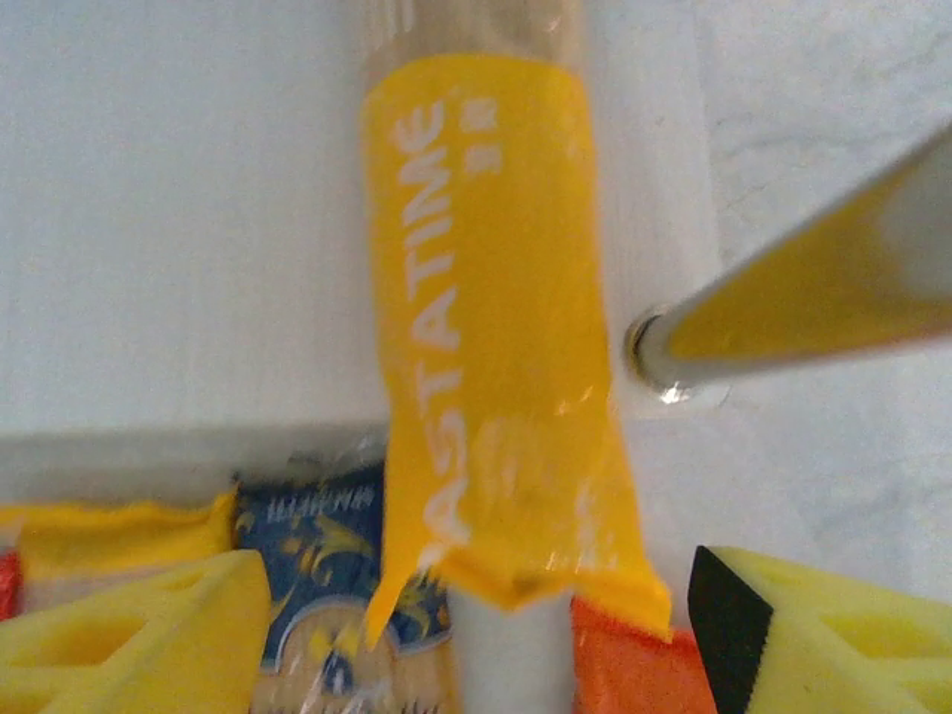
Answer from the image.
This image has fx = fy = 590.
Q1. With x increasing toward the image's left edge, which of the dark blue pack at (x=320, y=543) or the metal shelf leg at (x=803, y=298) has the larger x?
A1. the dark blue pack

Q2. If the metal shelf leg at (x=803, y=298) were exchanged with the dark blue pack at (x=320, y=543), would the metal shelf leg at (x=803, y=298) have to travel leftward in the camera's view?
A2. yes

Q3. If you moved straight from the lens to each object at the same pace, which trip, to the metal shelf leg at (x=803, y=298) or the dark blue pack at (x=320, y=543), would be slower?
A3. the dark blue pack

